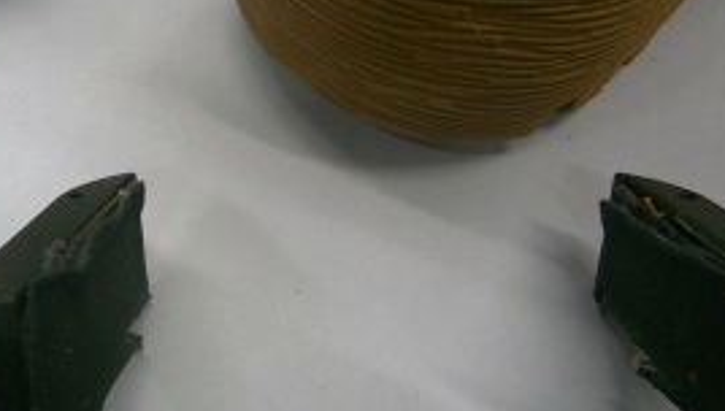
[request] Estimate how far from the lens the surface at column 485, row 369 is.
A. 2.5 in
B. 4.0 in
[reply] B. 4.0 in
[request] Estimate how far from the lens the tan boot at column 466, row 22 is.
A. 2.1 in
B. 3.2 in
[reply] B. 3.2 in
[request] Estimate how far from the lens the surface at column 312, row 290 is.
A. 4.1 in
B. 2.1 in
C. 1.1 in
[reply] A. 4.1 in
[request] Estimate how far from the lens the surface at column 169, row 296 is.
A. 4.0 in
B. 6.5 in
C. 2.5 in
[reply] A. 4.0 in
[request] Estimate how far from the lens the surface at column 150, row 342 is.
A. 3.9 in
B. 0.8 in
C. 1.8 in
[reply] A. 3.9 in
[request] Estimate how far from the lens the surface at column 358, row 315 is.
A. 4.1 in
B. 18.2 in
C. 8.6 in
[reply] A. 4.1 in
